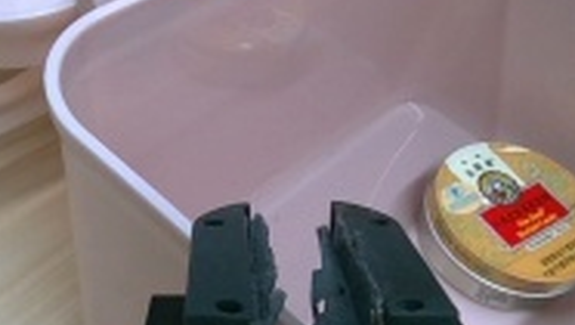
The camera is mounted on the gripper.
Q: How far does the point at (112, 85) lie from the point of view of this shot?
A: Roughly 17.2cm from the viewpoint.
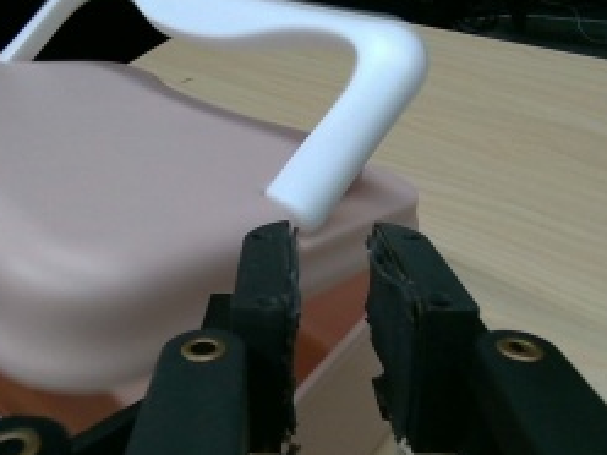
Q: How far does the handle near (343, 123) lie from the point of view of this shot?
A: Roughly 16.7cm from the viewpoint.
